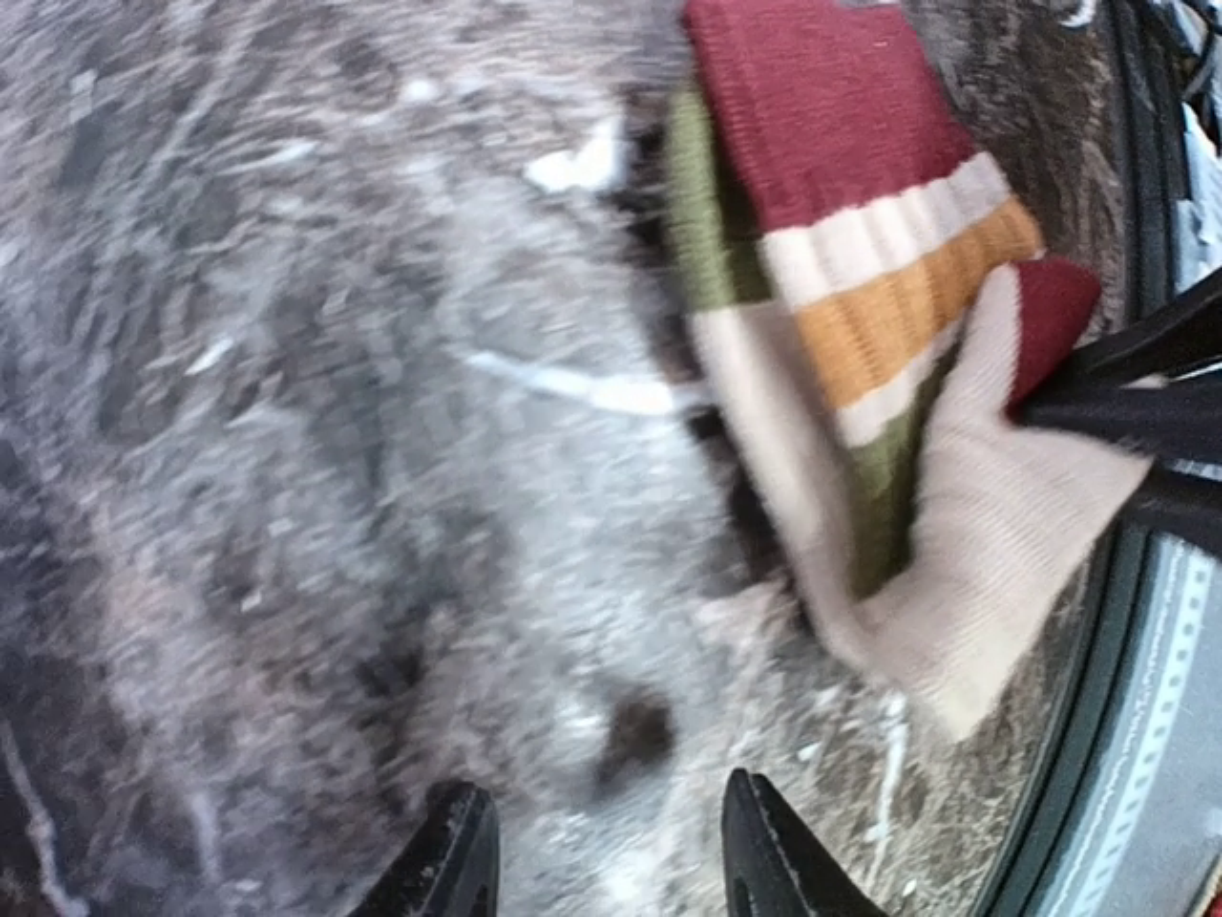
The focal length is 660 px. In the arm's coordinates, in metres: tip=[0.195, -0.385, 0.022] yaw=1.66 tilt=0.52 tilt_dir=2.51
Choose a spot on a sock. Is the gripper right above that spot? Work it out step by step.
Sock: pixel (1016, 501)
Going straight down, the gripper lands at: (589, 780)
Offset right in the picture ≈ 0.061 m
Offset up in the picture ≈ 0.047 m
Picture right, in the arm's axes = (cos(yaw), sin(yaw)) = (cos(1.66), sin(1.66)) = (-0.089, 0.996)
Picture up, in the arm's axes = (-sin(yaw), cos(yaw)) = (-0.996, -0.089)
Move = offset right × picture right + offset up × picture up = 0.061 × (-0.089, 0.996) + 0.047 × (-0.996, -0.089) = (-0.052, 0.057) m
Target = tip + move = (0.195, -0.385) + (-0.052, 0.057) = (0.143, -0.328) m
Distance to move = √((-0.052)² + 0.057²) = 0.077 m
Lined up (within 0.02 m)? 0.077 ≥ 0.02, so no
